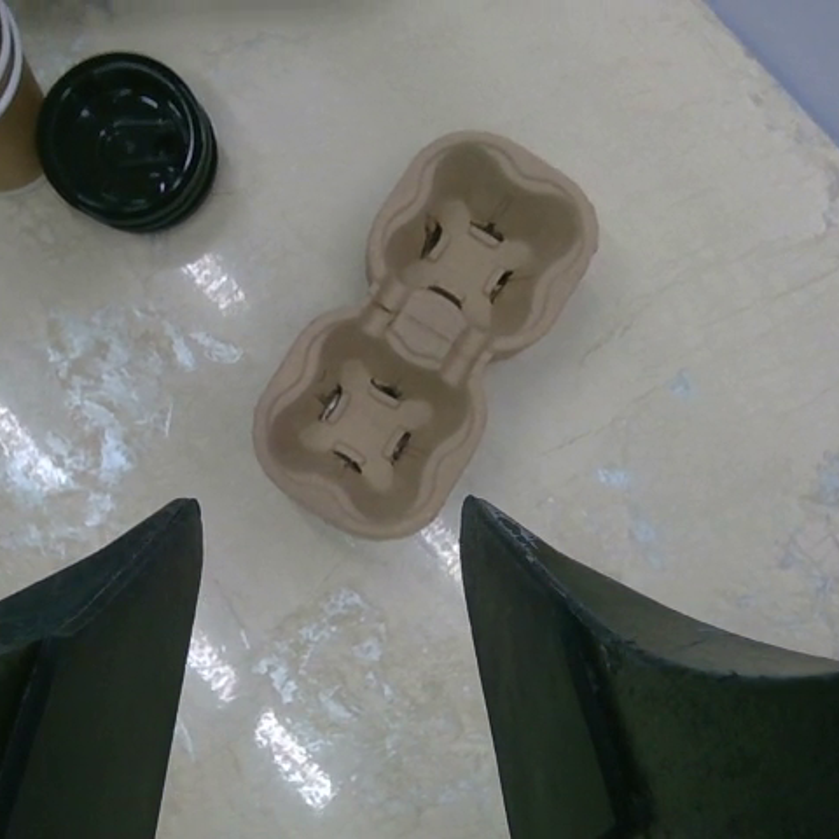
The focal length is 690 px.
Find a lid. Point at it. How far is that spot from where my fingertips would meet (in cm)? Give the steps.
Where the fingertips would meet: at (330, 513), depth ≈ 14.9 cm
Lid: at (123, 131), depth ≈ 37.8 cm
Ahead = object depth − fingertip depth = 37.8 − 14.9 = 22.9 cm
Right of the fingertips ≈ -11.7 cm
Down from the fingertips ≈ -18.3 cm
Straight-line distance = √(ahead² + right² + down²) = √(22.9² + (-11.7)² + (-18.3)²) = 31.6 cm
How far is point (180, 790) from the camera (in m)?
0.397
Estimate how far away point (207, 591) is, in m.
0.403
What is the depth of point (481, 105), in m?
0.422
